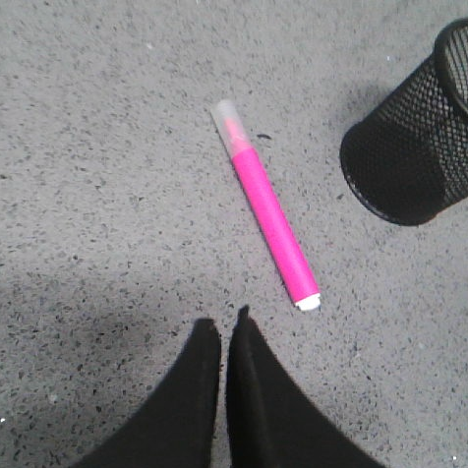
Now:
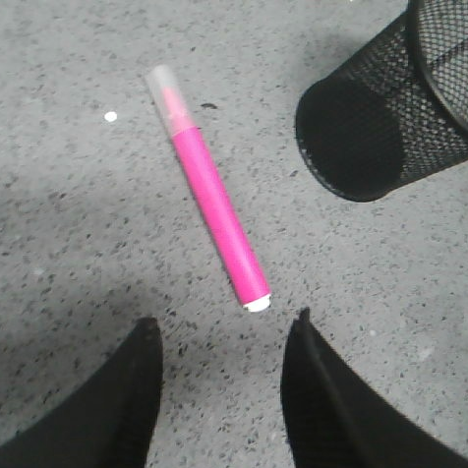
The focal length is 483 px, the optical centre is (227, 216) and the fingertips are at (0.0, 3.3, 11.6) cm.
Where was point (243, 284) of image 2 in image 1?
[294, 284]
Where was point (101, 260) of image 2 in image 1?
[170, 253]
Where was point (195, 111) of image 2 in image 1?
[251, 139]
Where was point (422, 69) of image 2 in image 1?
[453, 94]
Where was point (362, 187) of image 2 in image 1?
[405, 211]
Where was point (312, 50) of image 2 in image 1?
[354, 97]
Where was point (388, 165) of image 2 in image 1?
[429, 191]
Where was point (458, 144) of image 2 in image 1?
out of view
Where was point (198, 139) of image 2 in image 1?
[255, 158]
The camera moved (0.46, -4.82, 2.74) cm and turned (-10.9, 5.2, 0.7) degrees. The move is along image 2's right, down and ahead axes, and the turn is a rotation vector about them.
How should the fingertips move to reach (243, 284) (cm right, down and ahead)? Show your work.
Same point in image 1: (294, 284)
Lens distortion: small
Corrected for the turn = (294, 284) rotated by (10.9, -5.2, -0.7) degrees = (250, 191)
Disparity in y = 191 - 284 = -93 px
Pixels from centre = 191 - 216 = -25 px
Depth = (focal length * move down - pixels from centre * move ahead) / disparity = (483 * (-4.82) - (-25) * 2.74) / (-93) = (-2328.06 - (-68.5)) / (-93) = -2259.56 / (-93) = 24.3 cm
Right of the camera = (x - centre x) * depth / focal length = (243 - 227) * 24.3 / 483 = 0.8 cm
Down from the camera = (y - centre y) * depth / focal length = (284 - 216) * 24.3 / 483 = 3.4 cm
Offset = (right, down, depth) - fingertips = (0.8, 3.4, 24.3) - (0.0, 3.3, 11.6) = (0.8, 0.1, 12.7) cm
Is that point where the fingertips would close? no
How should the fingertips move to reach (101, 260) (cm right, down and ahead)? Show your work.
Same point in image 1: (170, 253)
Lens distortion: small
Corrected for the turn = (170, 253) rotated by (10.9, -5.2, -0.7) degrees = (124, 162)
Disparity in y = 162 - 260 = -98 px
Pixels from centre = 162 - 216 = -54 px
Depth = (focal length * move down - pixels from centre * move ahead) / disparity = (483 * (-4.82) - (-54) * 2.74) / (-98) = (-2328.06 - (-147.96)) / (-98) = -2180.1 / (-98) = 22.2 cm
Right of the camera = (x - centre x) * depth / focal length = (101 - 227) * 22.2 / 483 = -5.8 cm
Down from the camera = (y - centre y) * depth / focal length = (260 - 216) * 22.2 / 483 = 2.0 cm
Offset = (right, down, depth) - fingertips = (-5.8, 2.0, 22.2) - (0.0, 3.3, 11.6) = (-5.8, -1.3, 10.6) cm
Is that point where the fingertips would close? no
